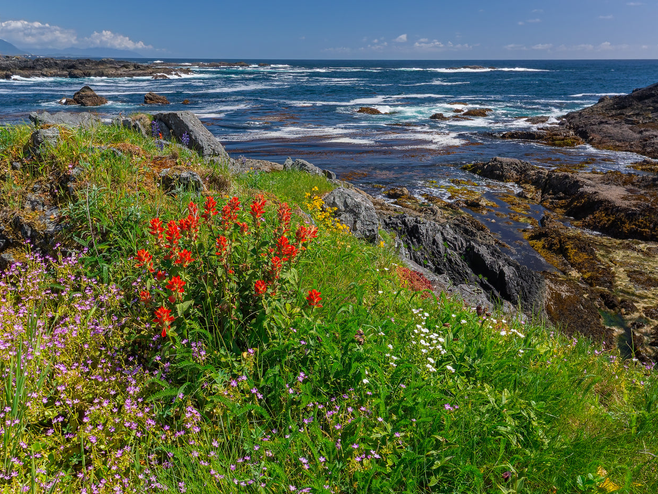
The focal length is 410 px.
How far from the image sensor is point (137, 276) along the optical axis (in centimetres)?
361

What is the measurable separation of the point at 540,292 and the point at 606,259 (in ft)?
11.2

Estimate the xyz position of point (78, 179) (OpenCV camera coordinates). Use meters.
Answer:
(-2.88, -0.78, 4.75)

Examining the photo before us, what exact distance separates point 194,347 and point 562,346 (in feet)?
12.3

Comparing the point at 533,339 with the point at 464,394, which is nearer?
the point at 464,394

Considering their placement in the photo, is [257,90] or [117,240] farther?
[257,90]

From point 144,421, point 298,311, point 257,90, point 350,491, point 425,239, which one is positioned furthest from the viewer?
point 257,90

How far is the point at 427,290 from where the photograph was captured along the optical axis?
514 centimetres

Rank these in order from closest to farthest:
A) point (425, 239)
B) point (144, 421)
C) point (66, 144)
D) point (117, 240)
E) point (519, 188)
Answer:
point (144, 421) < point (117, 240) < point (66, 144) < point (425, 239) < point (519, 188)

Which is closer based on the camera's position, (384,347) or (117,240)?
(384,347)

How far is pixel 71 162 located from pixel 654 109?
44.1 metres

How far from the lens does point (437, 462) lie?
225cm

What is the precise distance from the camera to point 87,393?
2.79 m

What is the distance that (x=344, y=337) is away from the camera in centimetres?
304

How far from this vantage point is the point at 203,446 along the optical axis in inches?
98.4

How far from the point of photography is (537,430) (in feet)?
8.58

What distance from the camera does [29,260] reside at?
399 centimetres

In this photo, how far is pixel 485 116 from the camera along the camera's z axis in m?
38.5

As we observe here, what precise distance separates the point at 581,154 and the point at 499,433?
25347mm

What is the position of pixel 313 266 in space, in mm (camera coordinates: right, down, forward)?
(-164, 203, 4271)

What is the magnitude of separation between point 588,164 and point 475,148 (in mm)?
6275

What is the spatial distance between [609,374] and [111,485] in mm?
4297

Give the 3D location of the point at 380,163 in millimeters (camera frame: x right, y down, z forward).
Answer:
(2584, -4159, 20464)
